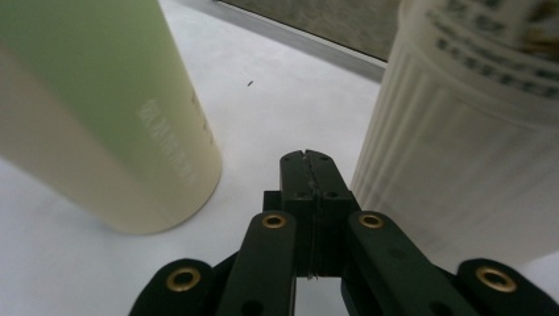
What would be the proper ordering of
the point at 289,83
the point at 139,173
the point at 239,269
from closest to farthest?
1. the point at 239,269
2. the point at 139,173
3. the point at 289,83

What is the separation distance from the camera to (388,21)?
0.634 feet

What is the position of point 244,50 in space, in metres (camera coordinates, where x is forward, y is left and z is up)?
(0.243, 0.029, 0.091)

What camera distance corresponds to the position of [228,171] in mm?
178

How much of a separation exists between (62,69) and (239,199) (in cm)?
10.9

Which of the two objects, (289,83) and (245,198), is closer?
(245,198)

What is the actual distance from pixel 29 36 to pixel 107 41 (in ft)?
0.057

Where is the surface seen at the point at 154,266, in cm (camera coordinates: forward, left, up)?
(14.9, 6.5, -5.7)

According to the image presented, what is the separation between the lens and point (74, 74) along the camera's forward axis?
0.256 ft

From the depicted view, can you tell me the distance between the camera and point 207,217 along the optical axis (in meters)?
0.162

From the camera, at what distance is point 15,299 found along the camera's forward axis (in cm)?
14.5

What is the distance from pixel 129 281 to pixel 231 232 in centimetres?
5.6

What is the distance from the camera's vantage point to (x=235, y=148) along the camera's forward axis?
18.8cm

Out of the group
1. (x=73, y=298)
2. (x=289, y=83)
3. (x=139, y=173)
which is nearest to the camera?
(x=139, y=173)

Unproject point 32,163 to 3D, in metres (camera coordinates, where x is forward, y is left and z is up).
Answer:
(0.097, 0.084, -0.002)

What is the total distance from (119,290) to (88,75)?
11.4cm

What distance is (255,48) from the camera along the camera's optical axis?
0.802 ft

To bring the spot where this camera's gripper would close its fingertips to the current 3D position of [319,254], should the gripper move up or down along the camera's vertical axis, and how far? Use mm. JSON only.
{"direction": "down", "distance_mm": 21}

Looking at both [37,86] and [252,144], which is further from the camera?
[252,144]

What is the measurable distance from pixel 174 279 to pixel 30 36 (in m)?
0.066

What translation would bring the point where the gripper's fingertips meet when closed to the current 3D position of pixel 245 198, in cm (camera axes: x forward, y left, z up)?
(5.5, 2.8, -1.7)

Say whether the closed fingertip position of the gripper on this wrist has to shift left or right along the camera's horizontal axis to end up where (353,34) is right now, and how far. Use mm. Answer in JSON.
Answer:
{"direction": "right", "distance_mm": 48}

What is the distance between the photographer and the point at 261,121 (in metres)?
0.199

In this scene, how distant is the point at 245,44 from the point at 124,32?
177 millimetres

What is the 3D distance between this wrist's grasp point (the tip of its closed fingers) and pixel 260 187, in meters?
0.063

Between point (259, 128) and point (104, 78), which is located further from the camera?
point (259, 128)

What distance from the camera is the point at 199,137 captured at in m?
0.140
